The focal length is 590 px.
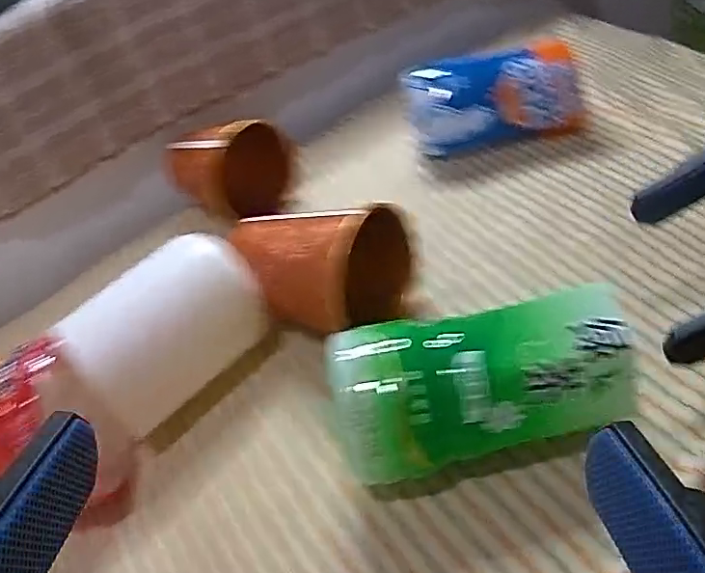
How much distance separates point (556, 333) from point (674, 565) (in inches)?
5.74

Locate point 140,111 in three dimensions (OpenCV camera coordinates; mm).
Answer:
(-159, -131, 413)

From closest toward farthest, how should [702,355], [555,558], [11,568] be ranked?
1. [11,568]
2. [702,355]
3. [555,558]

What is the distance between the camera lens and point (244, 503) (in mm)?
256

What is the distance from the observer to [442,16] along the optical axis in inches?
20.72

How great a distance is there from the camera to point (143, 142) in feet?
1.401

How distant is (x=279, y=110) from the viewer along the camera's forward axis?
1.573 ft

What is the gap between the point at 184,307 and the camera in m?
0.277

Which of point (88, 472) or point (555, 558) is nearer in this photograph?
point (88, 472)

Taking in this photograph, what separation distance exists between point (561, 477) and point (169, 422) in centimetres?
19.7

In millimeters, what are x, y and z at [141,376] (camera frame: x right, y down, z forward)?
(-98, 43, 263)

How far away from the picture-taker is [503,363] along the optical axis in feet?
0.697

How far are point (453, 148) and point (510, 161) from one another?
0.042 metres

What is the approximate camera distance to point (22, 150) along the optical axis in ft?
1.225

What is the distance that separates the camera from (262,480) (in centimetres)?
26.3

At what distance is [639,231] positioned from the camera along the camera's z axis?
0.321 metres

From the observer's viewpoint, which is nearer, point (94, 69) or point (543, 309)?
point (543, 309)

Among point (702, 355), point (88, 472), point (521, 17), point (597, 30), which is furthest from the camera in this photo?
point (521, 17)

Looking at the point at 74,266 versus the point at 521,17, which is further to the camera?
the point at 521,17

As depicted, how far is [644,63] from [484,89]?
198mm

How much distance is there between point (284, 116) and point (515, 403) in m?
0.352

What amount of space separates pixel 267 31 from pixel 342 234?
0.250 metres

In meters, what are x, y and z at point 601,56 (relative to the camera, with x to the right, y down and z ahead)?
(0.224, -0.202, 0.469)
